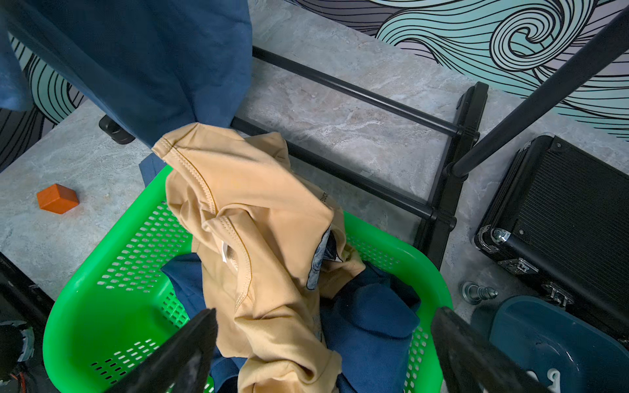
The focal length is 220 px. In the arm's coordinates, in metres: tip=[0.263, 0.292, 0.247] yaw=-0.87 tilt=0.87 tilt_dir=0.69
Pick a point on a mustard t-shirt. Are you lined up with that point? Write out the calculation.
Mustard t-shirt: at (259, 211)
Where the gripper would land, going straight down: (319, 306)
Offset right in the picture ≈ -0.055 m
Offset up in the picture ≈ 0.073 m
Picture right, in the arm's axes = (cos(yaw), sin(yaw)) = (cos(-0.87), sin(-0.87)) = (0.645, -0.764)
Picture up, in the arm's axes = (-sin(yaw), cos(yaw)) = (0.764, 0.645)
Move = offset right × picture right + offset up × picture up = -0.055 × (0.645, -0.764) + 0.073 × (0.764, 0.645) = (0.020, 0.089) m
New position = tip + move = (0.263, 0.292) + (0.020, 0.089) = (0.283, 0.381) m
Distance to move = √(0.020² + 0.089²) = 0.091 m
Lined up (within 0.02 m)? 0.091 ≥ 0.02, so no
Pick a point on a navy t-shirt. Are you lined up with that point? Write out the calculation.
Navy t-shirt: at (370, 313)
Where the gripper would land, going straight down: (319, 306)
Offset right in the picture ≈ 0.044 m
Offset up in the picture ≈ -0.003 m
Picture right, in the arm's axes = (cos(yaw), sin(yaw)) = (cos(-0.87), sin(-0.87)) = (0.645, -0.764)
Picture up, in the arm's axes = (-sin(yaw), cos(yaw)) = (0.764, 0.645)
Move = offset right × picture right + offset up × picture up = 0.044 × (0.645, -0.764) + (-0.003) × (0.764, 0.645) = (0.026, -0.036) m
New position = tip + move = (0.263, 0.292) + (0.026, -0.036) = (0.289, 0.256) m
Distance to move = √(0.026² + (-0.036)²) = 0.044 m
Lined up (within 0.02 m)? 0.044 ≥ 0.02, so no
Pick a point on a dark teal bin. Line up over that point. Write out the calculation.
Dark teal bin: at (544, 333)
Where the gripper would land, going straight down: (319, 306)
Offset right in the picture ≈ 0.298 m
Offset up in the picture ≈ -0.032 m
Picture right, in the arm's axes = (cos(yaw), sin(yaw)) = (cos(-0.87), sin(-0.87)) = (0.645, -0.764)
Picture up, in the arm's axes = (-sin(yaw), cos(yaw)) = (0.764, 0.645)
Move = offset right × picture right + offset up × picture up = 0.298 × (0.645, -0.764) + (-0.032) × (0.764, 0.645) = (0.168, -0.248) m
New position = tip + move = (0.263, 0.292) + (0.168, -0.248) = (0.431, 0.044) m
Distance to move = √(0.168² + (-0.248)²) = 0.300 m
Lined up to begin with (within 0.02 m)? 0.300 ≥ 0.02, so no
